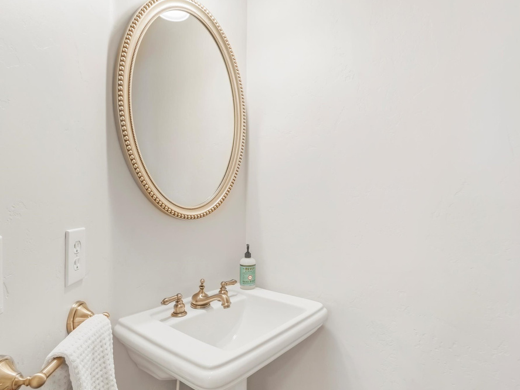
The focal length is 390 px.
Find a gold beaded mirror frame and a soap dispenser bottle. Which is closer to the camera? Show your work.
Gold beaded mirror frame: at (126, 107), depth ≈ 115.0 cm
Soap dispenser bottle: at (248, 271), depth ≈ 152.8 cm
Comparison: 115.0 < 152.8
Answer: gold beaded mirror frame
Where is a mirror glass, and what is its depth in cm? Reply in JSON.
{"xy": [183, 108], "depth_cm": 135.4}
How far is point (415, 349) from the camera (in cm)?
122.1
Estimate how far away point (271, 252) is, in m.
1.561
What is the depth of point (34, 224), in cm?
88.4
